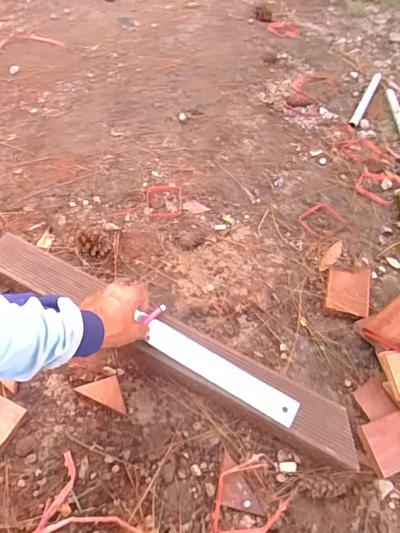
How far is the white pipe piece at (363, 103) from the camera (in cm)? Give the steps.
Edge pixels: (380, 73), (351, 127)
Physical size ≈ 14.9 cm
Size in the image = sqrt((380 - 351)^2 + (127 - 73)^2) = 61 px
Focal length ≈ 420 px
Depth = focal length * physical size / size in the image = 420 * 14.9 / 61 = 102.6 cm
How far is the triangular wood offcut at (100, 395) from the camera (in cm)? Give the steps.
Edge pixels: (74, 390), (117, 377)
Physical size ≈ 6.1 cm
Size in the image = sqrt((117 - 74)^2 + (390 - 377)^2) = 45 px
Depth = focal length * physical size / size in the image = 420 * 6.1 / 45 = 56.9 cm
